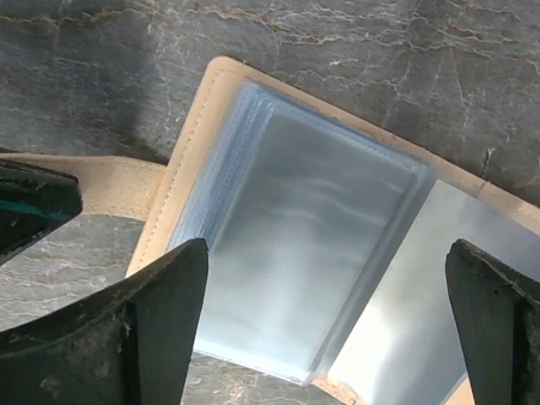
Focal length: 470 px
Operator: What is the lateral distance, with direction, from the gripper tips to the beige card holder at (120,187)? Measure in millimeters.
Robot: 68 left
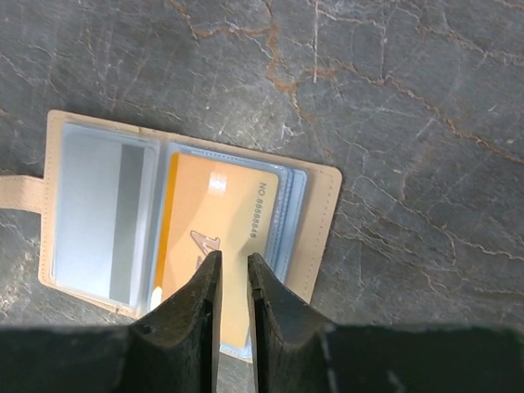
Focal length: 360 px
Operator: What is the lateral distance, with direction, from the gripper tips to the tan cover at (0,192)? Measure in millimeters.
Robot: 147 left
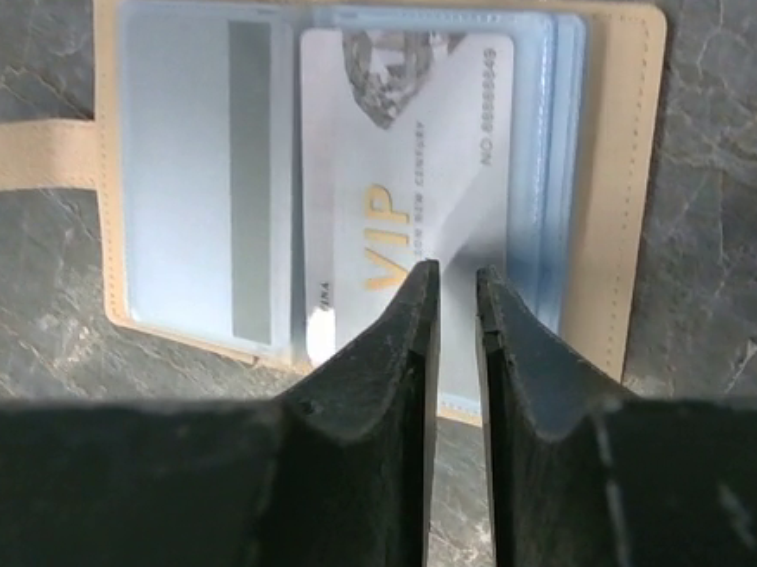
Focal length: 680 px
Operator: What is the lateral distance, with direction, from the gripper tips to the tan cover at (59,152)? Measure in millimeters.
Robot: 124 left
